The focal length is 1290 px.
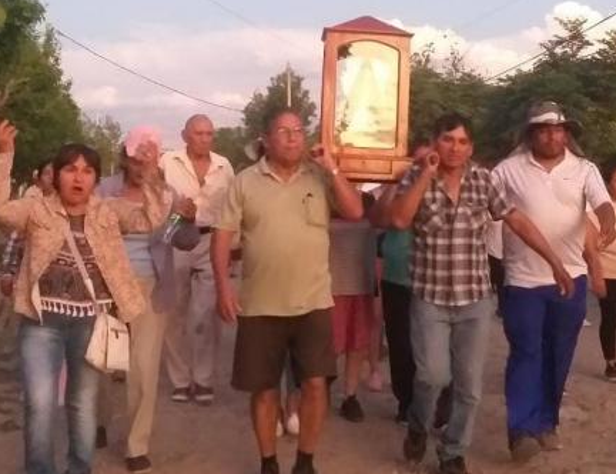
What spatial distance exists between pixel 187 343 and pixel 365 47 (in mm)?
2684

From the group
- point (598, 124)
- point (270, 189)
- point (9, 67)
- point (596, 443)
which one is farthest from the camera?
point (598, 124)

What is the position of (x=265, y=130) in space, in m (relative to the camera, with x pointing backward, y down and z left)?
(-6.34, -0.52, 0.21)

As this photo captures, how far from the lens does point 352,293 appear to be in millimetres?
7975

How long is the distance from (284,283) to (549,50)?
23.0 metres

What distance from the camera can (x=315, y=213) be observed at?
6263mm

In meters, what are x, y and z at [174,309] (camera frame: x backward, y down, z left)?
(-7.98, 0.44, 0.82)

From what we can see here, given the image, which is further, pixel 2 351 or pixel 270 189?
pixel 2 351

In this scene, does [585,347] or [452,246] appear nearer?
[452,246]

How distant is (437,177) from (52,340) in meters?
2.08

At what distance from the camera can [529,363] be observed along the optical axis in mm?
6959

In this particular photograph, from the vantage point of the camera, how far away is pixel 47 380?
6.00m

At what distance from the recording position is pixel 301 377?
20.7ft

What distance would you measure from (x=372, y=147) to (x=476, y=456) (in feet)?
5.98

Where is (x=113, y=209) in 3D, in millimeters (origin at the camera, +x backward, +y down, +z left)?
(-6199, -134, 935)

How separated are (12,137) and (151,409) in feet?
5.46

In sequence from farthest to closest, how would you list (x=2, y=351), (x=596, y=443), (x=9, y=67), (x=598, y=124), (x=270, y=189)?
(x=598, y=124), (x=9, y=67), (x=2, y=351), (x=596, y=443), (x=270, y=189)

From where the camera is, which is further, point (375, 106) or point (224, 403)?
point (224, 403)

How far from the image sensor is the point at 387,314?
810 cm

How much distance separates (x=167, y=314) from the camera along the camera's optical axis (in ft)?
23.6

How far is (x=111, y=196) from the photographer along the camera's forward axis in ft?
23.1

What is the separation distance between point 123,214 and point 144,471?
1.49m

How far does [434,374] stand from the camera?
259 inches
